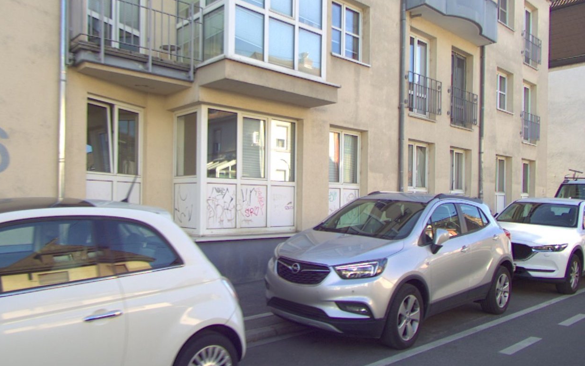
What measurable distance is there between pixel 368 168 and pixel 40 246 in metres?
8.54

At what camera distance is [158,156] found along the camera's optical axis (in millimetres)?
8242

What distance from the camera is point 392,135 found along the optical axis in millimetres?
11411

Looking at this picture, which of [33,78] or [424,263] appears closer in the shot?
[424,263]

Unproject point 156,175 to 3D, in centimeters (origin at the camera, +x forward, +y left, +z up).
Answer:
(819, 244, 13)

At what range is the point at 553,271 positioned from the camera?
27.2ft

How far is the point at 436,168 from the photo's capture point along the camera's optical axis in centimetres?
1289

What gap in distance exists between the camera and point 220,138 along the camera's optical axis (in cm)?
1149

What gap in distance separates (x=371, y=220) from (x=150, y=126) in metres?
4.39

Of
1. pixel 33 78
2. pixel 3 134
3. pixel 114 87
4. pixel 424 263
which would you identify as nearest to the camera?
pixel 424 263

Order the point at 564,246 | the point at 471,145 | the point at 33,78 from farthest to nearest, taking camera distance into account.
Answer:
the point at 471,145 → the point at 564,246 → the point at 33,78

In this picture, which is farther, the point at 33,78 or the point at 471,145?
the point at 471,145

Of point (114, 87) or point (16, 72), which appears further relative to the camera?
point (114, 87)

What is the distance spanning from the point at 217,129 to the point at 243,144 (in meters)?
3.39

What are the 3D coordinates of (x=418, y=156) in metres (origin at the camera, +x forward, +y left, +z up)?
(12.89, -3.36, 0.67)

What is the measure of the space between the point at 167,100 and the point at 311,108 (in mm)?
2822

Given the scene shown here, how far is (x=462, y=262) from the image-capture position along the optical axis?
5.86 meters

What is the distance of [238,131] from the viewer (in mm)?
8273

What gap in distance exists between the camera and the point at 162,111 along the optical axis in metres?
8.31

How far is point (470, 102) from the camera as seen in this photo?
47.0ft

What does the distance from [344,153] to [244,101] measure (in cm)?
310

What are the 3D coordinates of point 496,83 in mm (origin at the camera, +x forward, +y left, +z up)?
(15503, -6426, 3028)

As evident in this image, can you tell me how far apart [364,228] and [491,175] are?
35.2 feet
